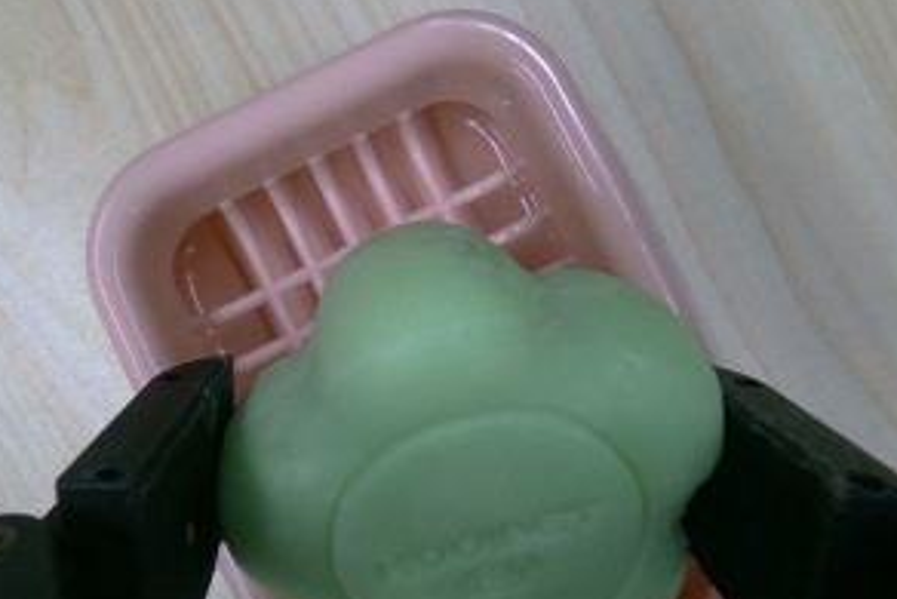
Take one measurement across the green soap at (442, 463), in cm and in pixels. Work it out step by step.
Physical size ≈ 5.7 cm
Edges: (246, 398), (683, 544)
Size in pixels = √((683 - 246)² + (544 - 398)²) = 461 px
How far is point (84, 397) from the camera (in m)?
0.139
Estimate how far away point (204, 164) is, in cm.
10.6
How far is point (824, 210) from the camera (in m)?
0.136
